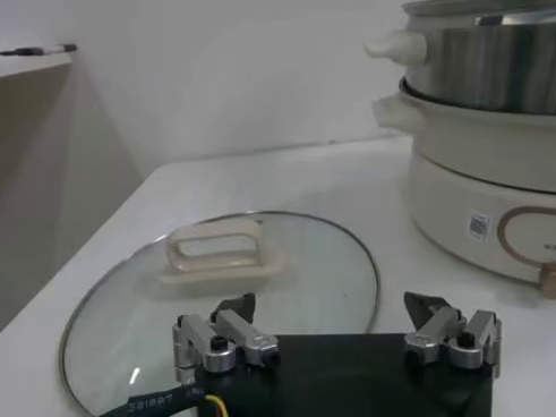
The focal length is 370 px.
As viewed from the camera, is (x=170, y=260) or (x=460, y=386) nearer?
(x=460, y=386)

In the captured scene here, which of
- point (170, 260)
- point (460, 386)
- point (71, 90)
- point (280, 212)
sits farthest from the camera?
point (71, 90)

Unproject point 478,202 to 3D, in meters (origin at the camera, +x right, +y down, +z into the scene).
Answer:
(0.163, -0.005, 0.291)

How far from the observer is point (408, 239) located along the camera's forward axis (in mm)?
383

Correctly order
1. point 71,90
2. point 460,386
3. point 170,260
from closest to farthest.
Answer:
point 460,386
point 170,260
point 71,90

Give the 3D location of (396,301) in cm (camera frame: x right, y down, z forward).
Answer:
(10.1, 7.9, 30.9)

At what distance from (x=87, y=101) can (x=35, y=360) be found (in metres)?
0.50

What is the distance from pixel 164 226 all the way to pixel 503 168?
40.1cm

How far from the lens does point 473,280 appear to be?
1.027ft

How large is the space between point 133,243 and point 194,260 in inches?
6.12

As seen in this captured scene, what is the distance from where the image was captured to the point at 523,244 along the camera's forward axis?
0.903ft

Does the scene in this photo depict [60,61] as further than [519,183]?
Yes

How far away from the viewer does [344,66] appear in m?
0.63

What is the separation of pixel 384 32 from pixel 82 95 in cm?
53.1

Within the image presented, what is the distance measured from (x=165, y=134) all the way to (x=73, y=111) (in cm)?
16.5

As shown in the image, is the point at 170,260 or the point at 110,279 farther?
the point at 110,279

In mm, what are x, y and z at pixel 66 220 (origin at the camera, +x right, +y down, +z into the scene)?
(-434, 25, 803)

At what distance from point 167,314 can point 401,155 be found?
42.8cm

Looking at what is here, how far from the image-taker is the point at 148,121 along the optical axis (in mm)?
699

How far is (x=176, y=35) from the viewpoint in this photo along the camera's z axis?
62.8cm

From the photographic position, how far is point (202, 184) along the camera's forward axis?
0.61 meters

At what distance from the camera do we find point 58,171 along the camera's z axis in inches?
29.65

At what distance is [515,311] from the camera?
275 mm
